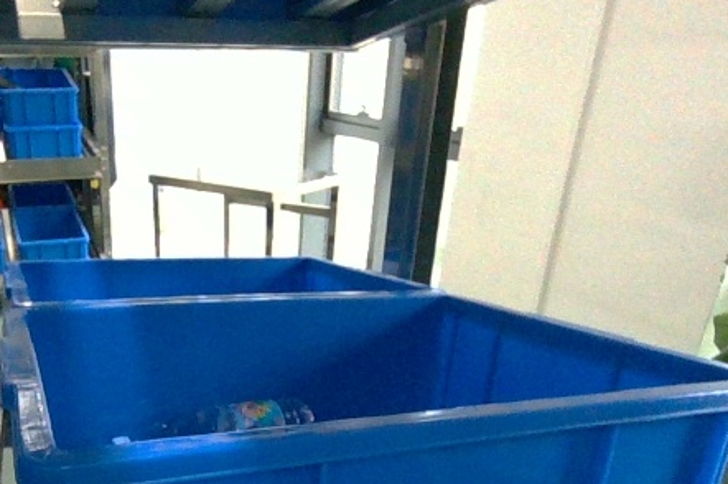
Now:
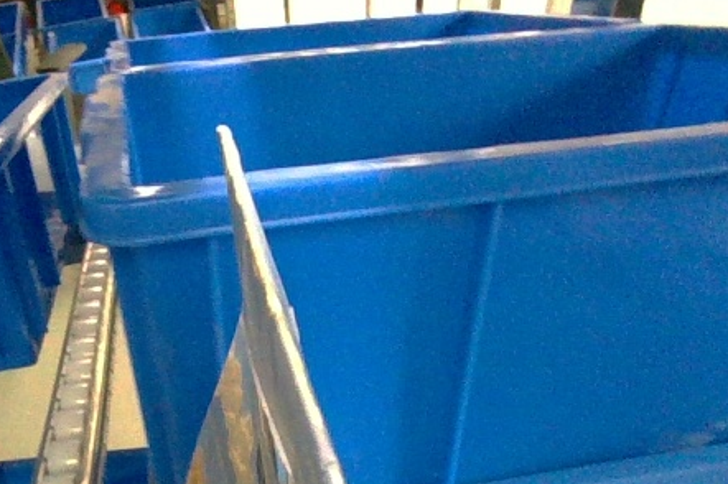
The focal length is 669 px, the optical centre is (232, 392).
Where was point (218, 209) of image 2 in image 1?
[126, 471]
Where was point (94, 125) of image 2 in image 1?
[14, 375]
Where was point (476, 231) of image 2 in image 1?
[311, 483]
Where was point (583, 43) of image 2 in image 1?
[389, 304]
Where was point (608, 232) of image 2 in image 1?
[402, 483]
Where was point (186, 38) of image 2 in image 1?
[74, 266]
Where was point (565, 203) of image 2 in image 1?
[371, 464]
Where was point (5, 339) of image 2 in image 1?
out of view
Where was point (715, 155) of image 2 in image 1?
[463, 434]
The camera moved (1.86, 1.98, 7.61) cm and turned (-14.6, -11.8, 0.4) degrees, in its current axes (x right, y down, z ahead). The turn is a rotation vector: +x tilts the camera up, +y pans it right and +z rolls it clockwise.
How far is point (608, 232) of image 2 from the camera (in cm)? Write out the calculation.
Same point in image 1: (402, 483)
Lens distortion: small
With the camera's turn undone = (402, 483) rotated by (14.6, 11.8, -0.4) degrees = (559, 310)
Shift in y = 310 − 232 = 78 px
Pixels from centre = 310 − 392 = -82 px
Depth = (focal length × move down − pixels from centre × move ahead) ÷ shift = (669 × 1.98 − (-82) × 7.61) ÷ 78 = (1324.62 − (-624.02)) ÷ 78 = 1948.64 ÷ 78 = 25.0 cm
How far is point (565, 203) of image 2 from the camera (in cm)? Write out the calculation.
Same point in image 1: (371, 464)
Lens distortion: small
With the camera's turn undone = (371, 464) rotated by (14.6, 11.8, -0.4) degrees = (525, 289)
Shift in y = 289 − 203 = 86 px
Pixels from centre = 289 − 392 = -103 px
Depth = (focal length × move down − pixels from centre × move ahead) ÷ shift = (669 × 1.98 − (-103) × 7.61) ÷ 86 = (1324.62 − (-783.83)) ÷ 86 = 2108.45 ÷ 86 = 24.5 cm
